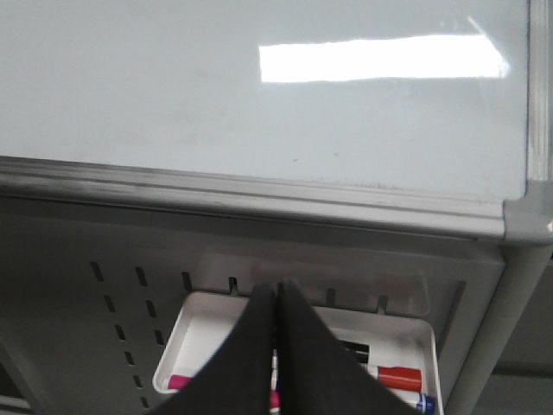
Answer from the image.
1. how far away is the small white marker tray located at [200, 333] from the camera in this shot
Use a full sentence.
Along the camera's viewing axis, the small white marker tray located at [200, 333] is 34.8 centimeters out.
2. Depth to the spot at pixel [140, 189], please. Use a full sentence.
Measured from the camera, the spot at pixel [140, 189] is 23.9 centimeters away.
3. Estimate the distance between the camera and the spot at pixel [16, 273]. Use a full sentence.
The range from the camera to the spot at pixel [16, 273] is 36.6 centimeters.
